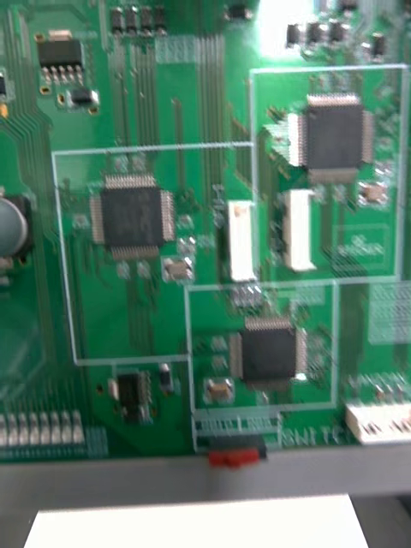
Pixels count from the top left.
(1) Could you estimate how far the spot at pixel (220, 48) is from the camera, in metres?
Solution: ~0.053 m
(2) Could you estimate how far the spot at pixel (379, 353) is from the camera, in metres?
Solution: ~0.061 m
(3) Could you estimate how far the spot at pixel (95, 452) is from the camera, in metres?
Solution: ~0.063 m
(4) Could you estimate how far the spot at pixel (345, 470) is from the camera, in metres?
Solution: ~0.064 m
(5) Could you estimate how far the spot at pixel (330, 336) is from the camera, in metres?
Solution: ~0.060 m
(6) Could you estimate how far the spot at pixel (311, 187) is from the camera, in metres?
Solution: ~0.056 m
